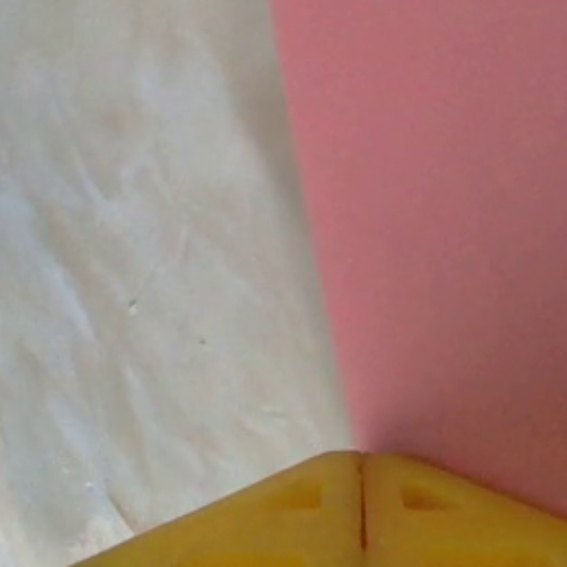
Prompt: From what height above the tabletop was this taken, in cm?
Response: 6.3 centimetres

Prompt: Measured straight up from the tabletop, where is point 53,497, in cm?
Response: 0.0 centimetres

